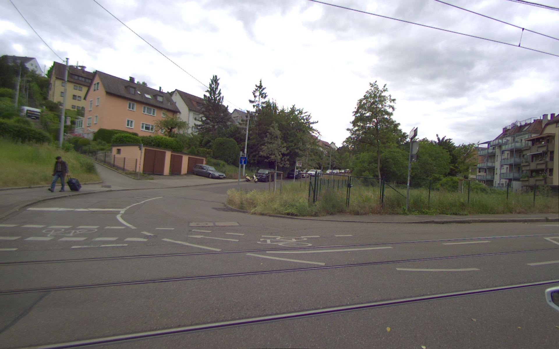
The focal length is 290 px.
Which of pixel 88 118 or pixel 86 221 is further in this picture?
pixel 88 118

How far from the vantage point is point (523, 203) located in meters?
15.6

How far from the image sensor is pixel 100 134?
135ft

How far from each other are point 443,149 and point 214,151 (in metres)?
53.1

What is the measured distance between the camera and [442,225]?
33.1 feet

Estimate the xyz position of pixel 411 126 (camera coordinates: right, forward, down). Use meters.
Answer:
(5.62, 12.41, -2.07)

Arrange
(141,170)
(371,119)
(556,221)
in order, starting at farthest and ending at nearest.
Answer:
(371,119) → (141,170) → (556,221)

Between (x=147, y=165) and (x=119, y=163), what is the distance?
431cm

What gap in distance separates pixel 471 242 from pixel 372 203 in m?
5.69

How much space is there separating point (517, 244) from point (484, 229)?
233 cm

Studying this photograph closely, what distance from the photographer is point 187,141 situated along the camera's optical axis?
52256mm

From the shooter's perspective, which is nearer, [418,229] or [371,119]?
[418,229]

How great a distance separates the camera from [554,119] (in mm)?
50593

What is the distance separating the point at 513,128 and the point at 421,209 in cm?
6925

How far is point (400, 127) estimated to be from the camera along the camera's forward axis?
65.1 m

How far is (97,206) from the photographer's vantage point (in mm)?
10886

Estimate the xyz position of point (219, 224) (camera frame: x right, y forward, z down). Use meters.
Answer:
(-1.88, 8.60, 1.37)

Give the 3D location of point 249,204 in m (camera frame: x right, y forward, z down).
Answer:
(-1.51, 13.31, 1.22)

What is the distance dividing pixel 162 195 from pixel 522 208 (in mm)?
19377

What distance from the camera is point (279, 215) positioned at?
11.6 metres

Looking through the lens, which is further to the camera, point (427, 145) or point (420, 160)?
point (427, 145)

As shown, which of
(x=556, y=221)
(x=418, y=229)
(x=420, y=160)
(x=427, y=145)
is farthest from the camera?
(x=427, y=145)

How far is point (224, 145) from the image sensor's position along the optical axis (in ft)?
135
